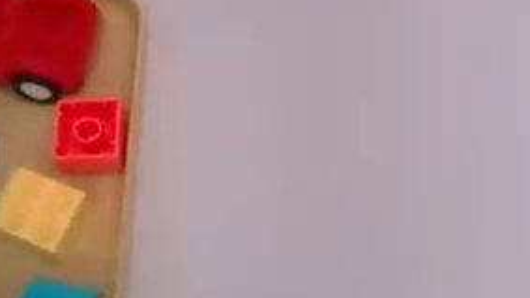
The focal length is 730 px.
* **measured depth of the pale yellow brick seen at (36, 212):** 343 mm
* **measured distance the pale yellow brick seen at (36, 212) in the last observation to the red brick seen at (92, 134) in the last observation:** 48 mm
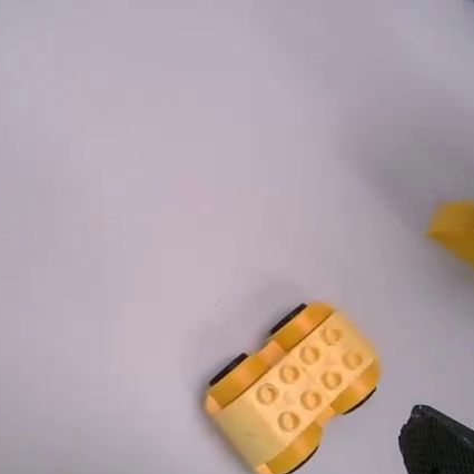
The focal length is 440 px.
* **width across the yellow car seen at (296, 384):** 51 mm
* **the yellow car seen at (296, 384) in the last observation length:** 89 mm
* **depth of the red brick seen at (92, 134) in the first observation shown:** 365 mm
